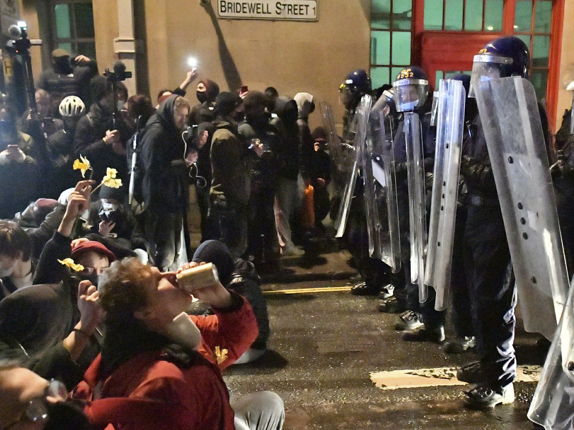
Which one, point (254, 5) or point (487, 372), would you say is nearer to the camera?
point (487, 372)

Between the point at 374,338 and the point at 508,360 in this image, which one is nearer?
the point at 508,360

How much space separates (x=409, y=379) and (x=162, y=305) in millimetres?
2857

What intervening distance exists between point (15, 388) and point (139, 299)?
0.68m

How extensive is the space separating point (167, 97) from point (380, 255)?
8.73 feet

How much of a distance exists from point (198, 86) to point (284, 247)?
2.37 metres

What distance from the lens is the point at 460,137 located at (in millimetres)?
4085

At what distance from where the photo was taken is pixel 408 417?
401 cm

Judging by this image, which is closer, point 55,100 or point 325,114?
point 55,100

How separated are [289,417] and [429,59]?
299 inches

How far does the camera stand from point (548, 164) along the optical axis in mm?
3277

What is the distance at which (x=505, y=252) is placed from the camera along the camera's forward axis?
153 inches

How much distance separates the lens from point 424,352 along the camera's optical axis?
5188 mm

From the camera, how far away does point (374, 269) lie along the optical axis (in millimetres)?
6924

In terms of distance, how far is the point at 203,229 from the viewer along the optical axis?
801 cm

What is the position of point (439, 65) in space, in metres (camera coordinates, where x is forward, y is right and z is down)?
(10.41, 2.39, -2.33)

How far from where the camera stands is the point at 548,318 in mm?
3340

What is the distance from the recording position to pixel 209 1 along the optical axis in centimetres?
1034

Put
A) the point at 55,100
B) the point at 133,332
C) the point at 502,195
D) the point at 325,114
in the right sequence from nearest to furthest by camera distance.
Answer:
the point at 133,332
the point at 502,195
the point at 55,100
the point at 325,114

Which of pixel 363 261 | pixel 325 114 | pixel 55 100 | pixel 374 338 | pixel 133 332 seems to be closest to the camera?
pixel 133 332

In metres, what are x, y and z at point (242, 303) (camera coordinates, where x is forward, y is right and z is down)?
(2.71, -0.18, 0.36)

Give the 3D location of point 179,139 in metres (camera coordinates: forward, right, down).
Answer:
(6.97, -1.07, -0.75)

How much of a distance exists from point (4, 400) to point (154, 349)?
2.26 feet
